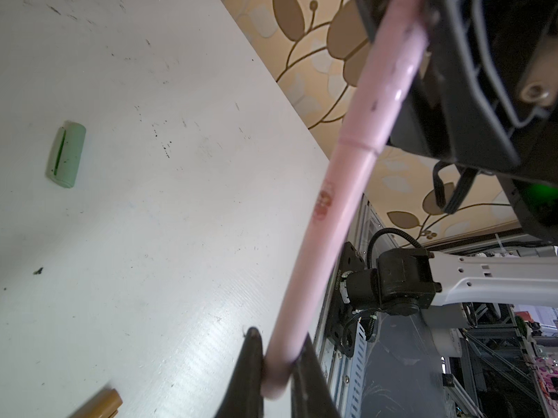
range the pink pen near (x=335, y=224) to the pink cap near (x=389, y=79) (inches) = 1.5
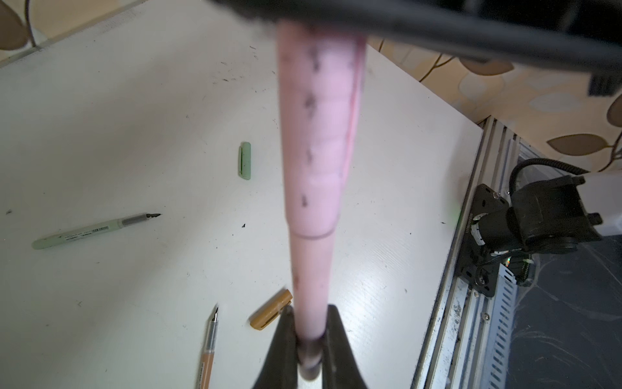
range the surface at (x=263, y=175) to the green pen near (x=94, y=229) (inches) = 8.4
